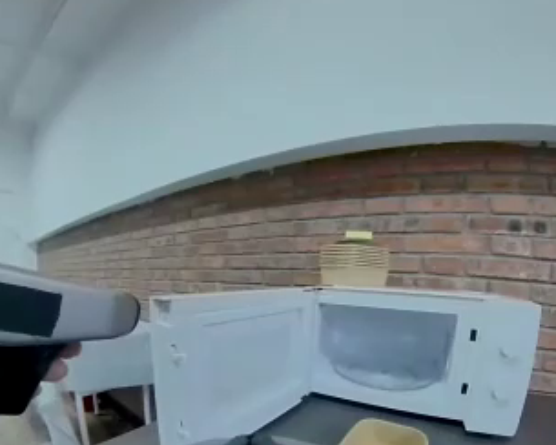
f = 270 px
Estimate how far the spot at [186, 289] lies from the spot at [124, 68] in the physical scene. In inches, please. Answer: 59.9
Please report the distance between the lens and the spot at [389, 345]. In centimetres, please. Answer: 64.5
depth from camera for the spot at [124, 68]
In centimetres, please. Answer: 163.4
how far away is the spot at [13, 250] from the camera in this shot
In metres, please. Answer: 2.606
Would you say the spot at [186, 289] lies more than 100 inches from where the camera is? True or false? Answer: False.
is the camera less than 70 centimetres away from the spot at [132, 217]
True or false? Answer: False.
